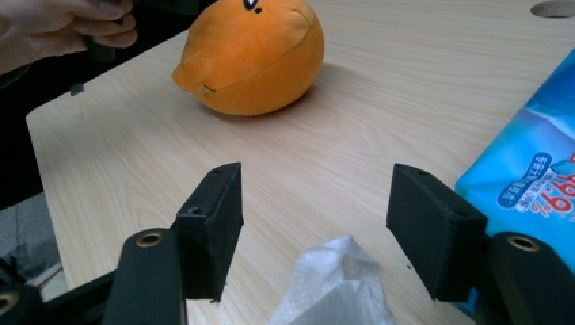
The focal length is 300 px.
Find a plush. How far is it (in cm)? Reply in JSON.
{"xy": [248, 68], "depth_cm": 24.8}
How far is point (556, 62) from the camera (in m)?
0.253
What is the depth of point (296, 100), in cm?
31.3
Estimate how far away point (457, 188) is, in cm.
13.2
